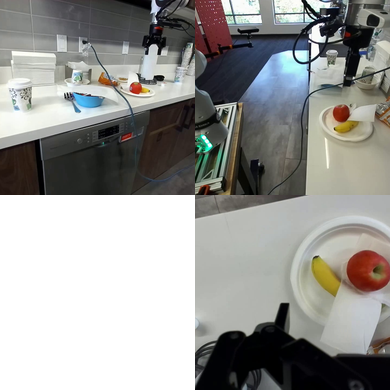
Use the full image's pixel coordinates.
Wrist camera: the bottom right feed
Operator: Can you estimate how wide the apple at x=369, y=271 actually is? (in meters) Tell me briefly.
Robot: From the image, the width of the apple at x=369, y=271 is estimated at 0.074 meters.
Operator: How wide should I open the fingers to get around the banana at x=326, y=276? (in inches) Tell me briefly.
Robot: The true width of the banana at x=326, y=276 is 1.4 inches.
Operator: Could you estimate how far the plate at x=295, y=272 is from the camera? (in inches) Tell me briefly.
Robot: The estimated depth of the plate at x=295, y=272 from the camera is 15.0 inches.
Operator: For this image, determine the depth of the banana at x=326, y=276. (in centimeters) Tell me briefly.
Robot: The camera sees the banana at x=326, y=276 at a depth of 36.5 centimeters.
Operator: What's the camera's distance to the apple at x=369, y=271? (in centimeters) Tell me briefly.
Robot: The apple at x=369, y=271 appears at a camera distance of 32.1 centimeters.
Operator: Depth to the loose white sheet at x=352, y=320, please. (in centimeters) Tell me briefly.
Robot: Looking through the camera, the loose white sheet at x=352, y=320 is about 34.2 centimeters away.
